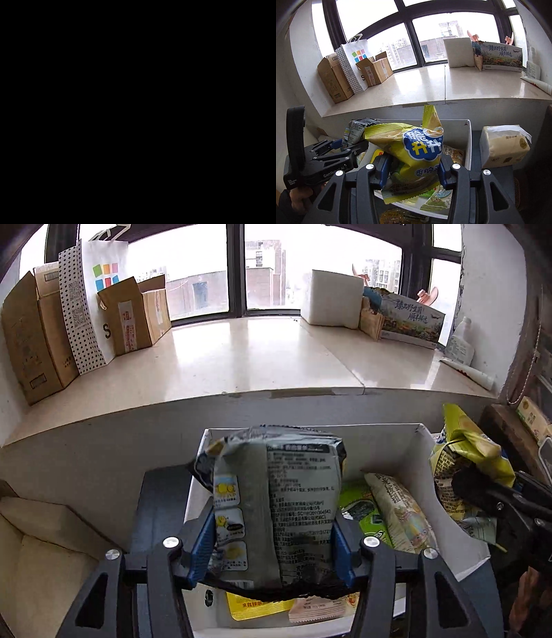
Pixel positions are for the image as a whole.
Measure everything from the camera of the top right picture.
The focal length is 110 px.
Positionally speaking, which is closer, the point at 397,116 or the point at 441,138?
the point at 441,138

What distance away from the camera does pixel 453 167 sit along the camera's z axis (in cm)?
7.4

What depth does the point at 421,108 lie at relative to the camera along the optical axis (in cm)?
33.4

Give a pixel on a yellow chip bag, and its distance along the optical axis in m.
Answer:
[414, 151], 0.082 m

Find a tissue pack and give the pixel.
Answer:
[504,146]

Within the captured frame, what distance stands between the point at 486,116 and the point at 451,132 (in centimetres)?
14.5

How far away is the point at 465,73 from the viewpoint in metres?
0.422

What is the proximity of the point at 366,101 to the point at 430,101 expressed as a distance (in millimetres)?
335

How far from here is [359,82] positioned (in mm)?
647

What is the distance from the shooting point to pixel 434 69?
1.976 ft

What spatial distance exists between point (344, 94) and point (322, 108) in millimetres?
270

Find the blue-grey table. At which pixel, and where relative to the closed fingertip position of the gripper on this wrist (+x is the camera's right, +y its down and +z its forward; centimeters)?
(476,137), offset (21.3, 2.6, 17.4)

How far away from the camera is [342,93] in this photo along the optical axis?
2.143 ft

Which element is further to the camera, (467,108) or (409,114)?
(409,114)

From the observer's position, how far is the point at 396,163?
9.3cm

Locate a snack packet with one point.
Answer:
(393, 215)

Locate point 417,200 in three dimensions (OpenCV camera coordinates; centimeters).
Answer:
(1.3, 20.5, 21.0)

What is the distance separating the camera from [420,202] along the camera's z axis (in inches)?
8.01

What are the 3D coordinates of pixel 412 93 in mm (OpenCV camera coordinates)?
(1, -98, 394)

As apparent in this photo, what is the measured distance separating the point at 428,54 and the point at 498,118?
0.689 metres

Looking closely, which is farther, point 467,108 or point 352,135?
point 467,108
